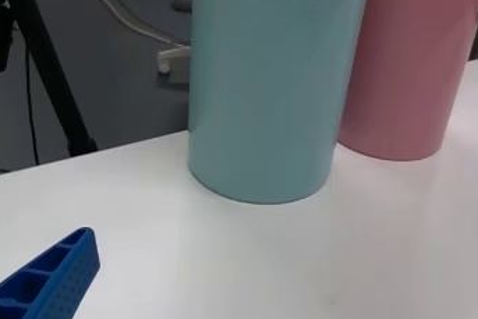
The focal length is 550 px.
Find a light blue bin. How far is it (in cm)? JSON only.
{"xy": [273, 43], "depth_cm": 40.0}
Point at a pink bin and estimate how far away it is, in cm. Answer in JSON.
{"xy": [420, 18], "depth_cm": 49.8}
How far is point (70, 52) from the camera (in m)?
2.546
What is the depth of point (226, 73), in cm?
42.1
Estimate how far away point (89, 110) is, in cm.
211.1
